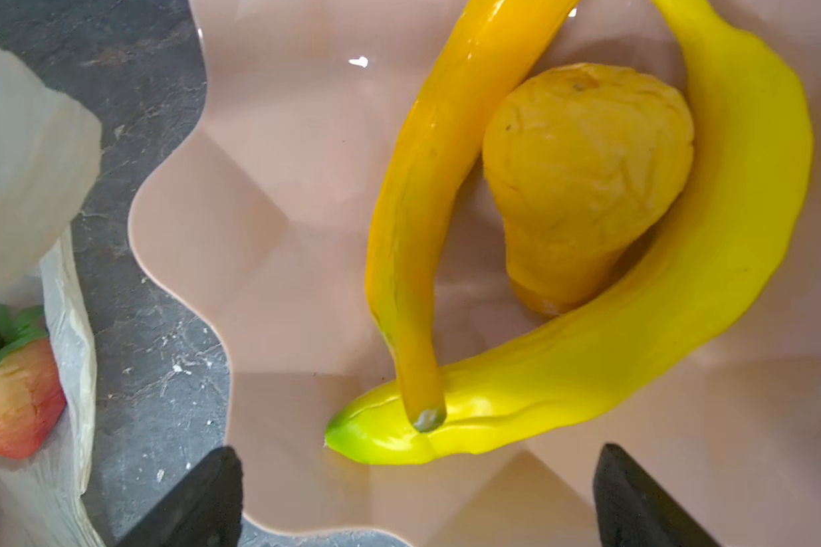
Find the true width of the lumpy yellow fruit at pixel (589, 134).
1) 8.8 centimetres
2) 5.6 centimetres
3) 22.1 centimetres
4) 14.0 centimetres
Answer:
2
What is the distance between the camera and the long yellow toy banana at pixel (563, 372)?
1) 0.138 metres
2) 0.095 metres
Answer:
1
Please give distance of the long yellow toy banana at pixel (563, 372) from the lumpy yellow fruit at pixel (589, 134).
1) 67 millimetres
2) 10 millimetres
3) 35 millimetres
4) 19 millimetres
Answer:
1
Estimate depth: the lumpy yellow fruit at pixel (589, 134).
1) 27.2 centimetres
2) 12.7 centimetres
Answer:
2
